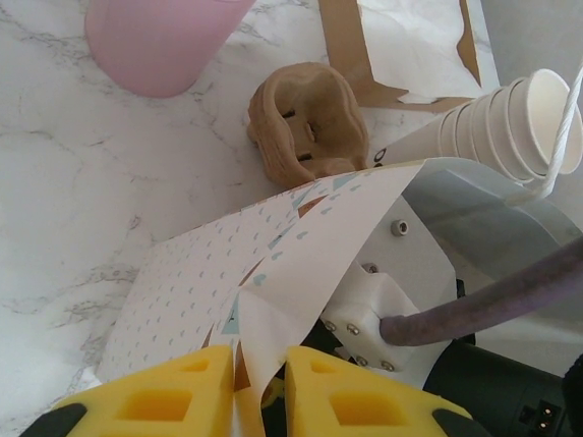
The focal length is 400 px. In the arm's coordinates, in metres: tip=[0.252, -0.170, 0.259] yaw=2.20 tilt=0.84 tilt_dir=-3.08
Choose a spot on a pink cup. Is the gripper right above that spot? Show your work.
Pink cup: pixel (154, 46)
Going straight down, the gripper lands at: (98, 326)
Offset right in the picture ≈ 0.012 m
Offset up in the picture ≈ 0.200 m
Picture right, in the arm's axes = (cos(yaw), sin(yaw)) = (cos(2.20), sin(2.20)) = (-0.589, 0.808)
Picture up, in the arm's axes = (-sin(yaw), cos(yaw)) = (-0.808, -0.589)
Move = offset right · picture right + offset up · picture up = 0.012 · (-0.589, 0.808) + 0.200 · (-0.808, -0.589) = (-0.169, -0.108) m
Goal = tip + move = (0.252, -0.170) + (-0.169, -0.108) = (0.083, -0.278) m
Length of the move = √((-0.169)² + (-0.108)²) = 0.201 m
Lined up (within 0.02 m)? 0.201 ≥ 0.02, so no
